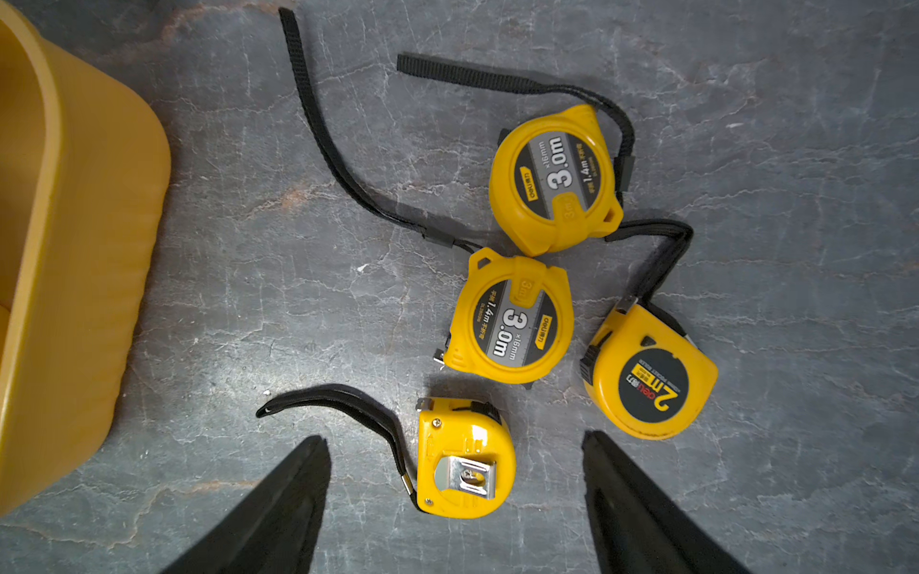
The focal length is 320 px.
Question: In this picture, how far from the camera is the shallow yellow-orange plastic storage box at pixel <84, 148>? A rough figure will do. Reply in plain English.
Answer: Its depth is about 14 cm.

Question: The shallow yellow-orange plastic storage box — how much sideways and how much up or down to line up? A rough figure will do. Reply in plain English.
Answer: Just 16 cm left and 7 cm up.

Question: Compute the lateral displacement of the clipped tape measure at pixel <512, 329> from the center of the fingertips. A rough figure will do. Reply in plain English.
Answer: Estimate: 3 cm right.

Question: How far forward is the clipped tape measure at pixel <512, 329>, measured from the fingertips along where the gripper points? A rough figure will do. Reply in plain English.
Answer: Approx. 7 cm.

